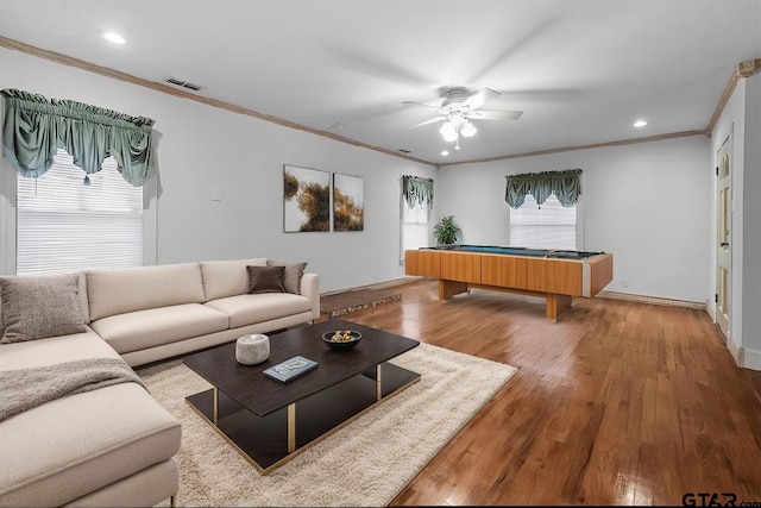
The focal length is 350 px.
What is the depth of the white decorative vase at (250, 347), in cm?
202.7
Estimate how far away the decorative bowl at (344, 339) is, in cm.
224.6
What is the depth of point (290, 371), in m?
1.918
